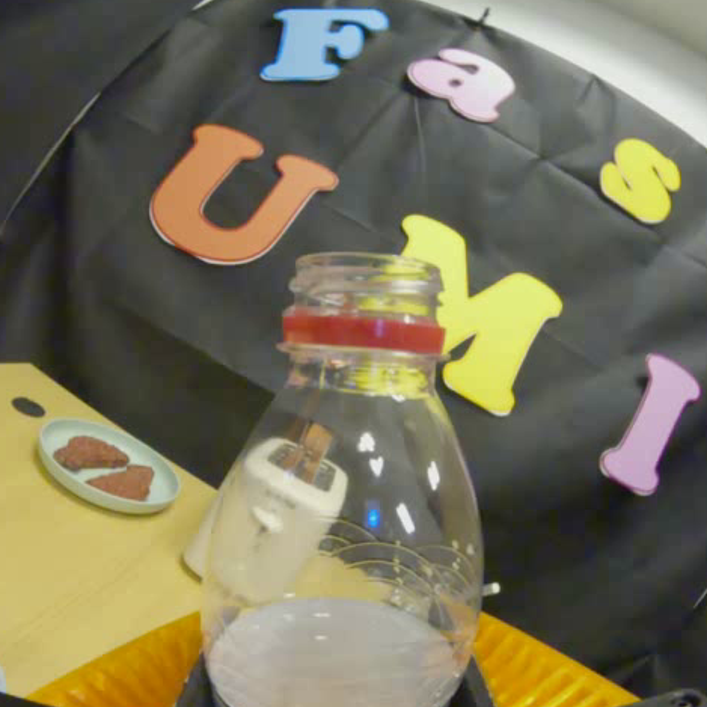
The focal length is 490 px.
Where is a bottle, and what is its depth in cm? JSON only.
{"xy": [342, 546], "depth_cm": 8.8}
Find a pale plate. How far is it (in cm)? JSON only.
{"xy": [61, 428], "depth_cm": 64.6}
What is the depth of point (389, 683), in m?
0.085
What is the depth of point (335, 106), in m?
0.840
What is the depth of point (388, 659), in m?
0.085
